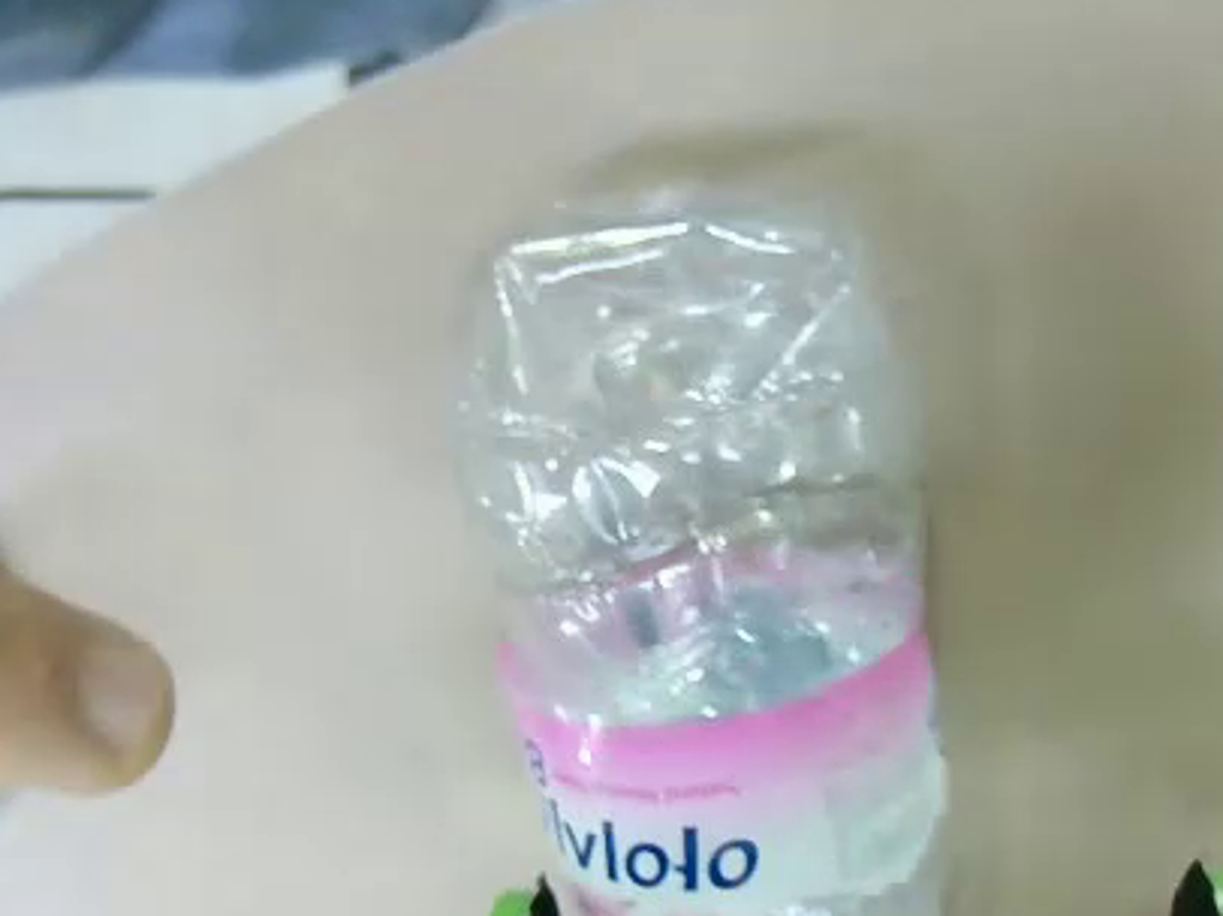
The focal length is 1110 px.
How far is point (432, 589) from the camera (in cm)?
17.1
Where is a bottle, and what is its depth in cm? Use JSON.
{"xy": [685, 399], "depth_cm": 11.3}
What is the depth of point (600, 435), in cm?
11.5
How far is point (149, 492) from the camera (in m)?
0.171
